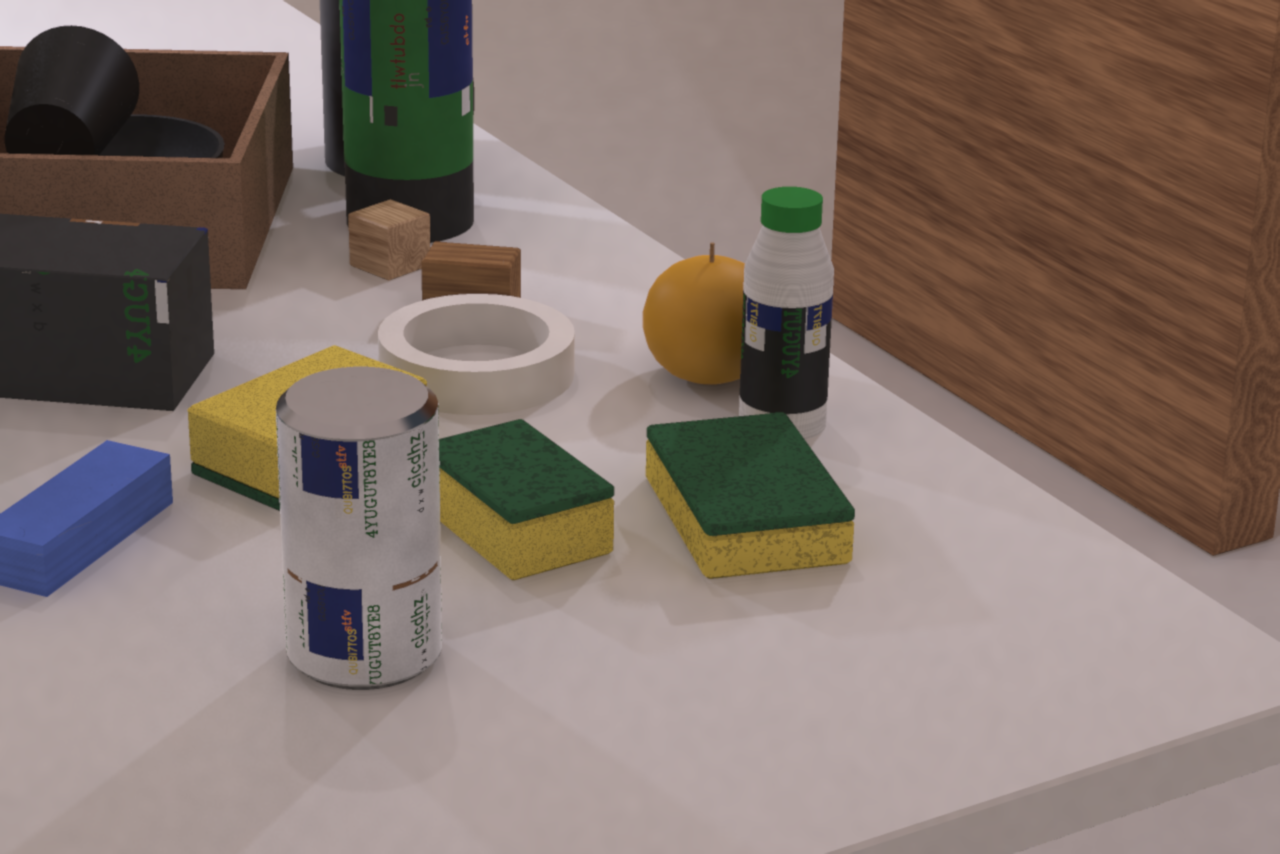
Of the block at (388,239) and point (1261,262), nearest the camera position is the block at (388,239).
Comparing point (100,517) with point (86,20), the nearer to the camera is point (100,517).
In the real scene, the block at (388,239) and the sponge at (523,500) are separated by 0.4 m, point to point.
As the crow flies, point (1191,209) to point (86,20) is 1.1 m.
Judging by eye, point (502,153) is 1.7 m from the camera.
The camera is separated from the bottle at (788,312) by 1.3 m.
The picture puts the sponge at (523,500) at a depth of 1.2 m.
